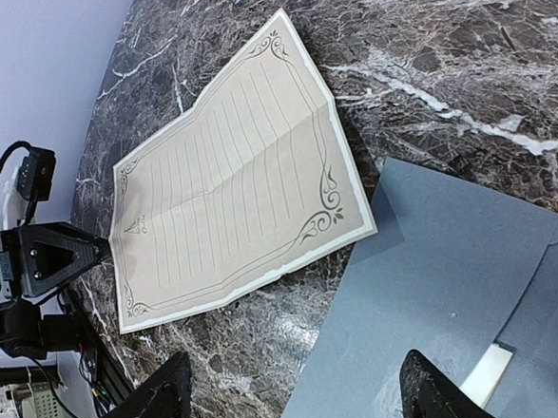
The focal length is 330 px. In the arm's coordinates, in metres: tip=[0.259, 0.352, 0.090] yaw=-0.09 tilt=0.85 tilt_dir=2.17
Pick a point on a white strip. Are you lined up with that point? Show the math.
White strip: pixel (480, 384)
Spot straight below the gripper: (385, 326)
Gap right in the picture ≈ 0.051 m
Gap up in the picture ≈ -0.028 m
Picture right, in the arm's axes = (cos(yaw), sin(yaw)) = (cos(-0.09), sin(-0.09)) = (0.996, -0.090)
Picture up, in the arm's axes = (-sin(yaw), cos(yaw)) = (0.090, 0.996)
Move = gap right × picture right + gap up × picture up = 0.051 × (0.996, -0.090) + (-0.028) × (0.090, 0.996) = (0.048, -0.032) m
New position = tip + move = (0.259, 0.352) + (0.048, -0.032) = (0.307, 0.320) m
Distance to move = √(0.048² + (-0.032)²) = 0.058 m
Lined up (within 0.02 m)? 0.058 ≥ 0.02, so no
